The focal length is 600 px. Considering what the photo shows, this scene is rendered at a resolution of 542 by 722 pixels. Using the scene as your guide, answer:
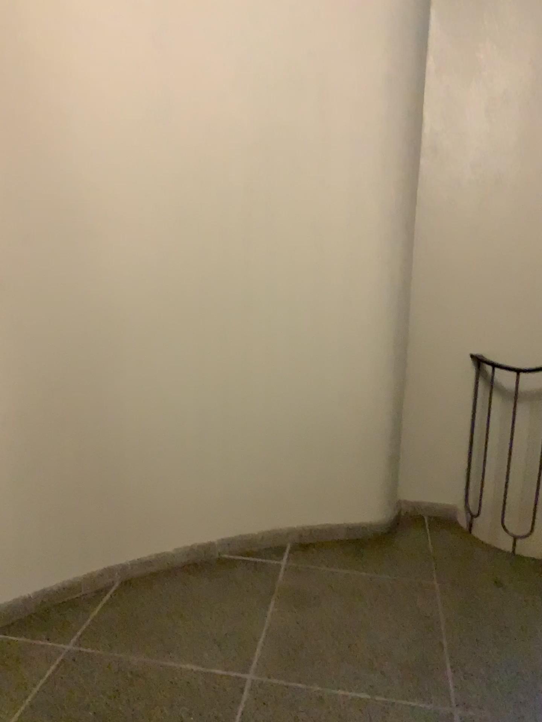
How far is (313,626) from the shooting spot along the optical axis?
7.55ft

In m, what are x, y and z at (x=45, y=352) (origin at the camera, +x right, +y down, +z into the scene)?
(-0.84, 0.00, 2.24)

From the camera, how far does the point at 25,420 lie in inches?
88.2

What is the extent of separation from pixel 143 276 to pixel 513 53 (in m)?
1.99

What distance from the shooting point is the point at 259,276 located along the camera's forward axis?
263 cm

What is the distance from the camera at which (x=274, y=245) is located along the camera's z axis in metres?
2.62

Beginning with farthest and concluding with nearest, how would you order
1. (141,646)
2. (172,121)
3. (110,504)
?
(110,504) → (172,121) → (141,646)

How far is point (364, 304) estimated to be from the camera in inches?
110

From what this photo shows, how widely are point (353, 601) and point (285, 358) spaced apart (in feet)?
3.52

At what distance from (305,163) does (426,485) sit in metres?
1.81

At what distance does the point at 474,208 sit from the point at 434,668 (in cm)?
204

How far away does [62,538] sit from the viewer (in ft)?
7.95

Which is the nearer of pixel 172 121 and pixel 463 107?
pixel 172 121

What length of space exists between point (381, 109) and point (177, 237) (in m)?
1.06

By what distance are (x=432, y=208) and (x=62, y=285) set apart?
180 centimetres

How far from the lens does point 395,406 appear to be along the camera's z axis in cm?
302

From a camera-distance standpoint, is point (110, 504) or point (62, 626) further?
point (110, 504)

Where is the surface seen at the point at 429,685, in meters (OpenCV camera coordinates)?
(0.54, 1.12, 2.02)

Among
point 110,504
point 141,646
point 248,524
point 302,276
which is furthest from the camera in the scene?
point 248,524

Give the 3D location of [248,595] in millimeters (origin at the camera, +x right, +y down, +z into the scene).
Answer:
(-89, 1007, 2484)

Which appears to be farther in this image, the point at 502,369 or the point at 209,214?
the point at 502,369

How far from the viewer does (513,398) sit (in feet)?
10.1

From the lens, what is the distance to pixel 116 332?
2.40m
